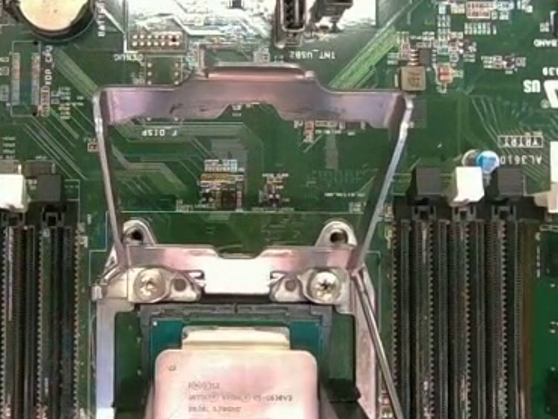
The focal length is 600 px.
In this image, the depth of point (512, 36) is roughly 7 inches.
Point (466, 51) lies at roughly 7 inches from the camera.
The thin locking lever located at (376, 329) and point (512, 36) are 4 inches apart.
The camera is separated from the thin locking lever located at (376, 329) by 7 inches.
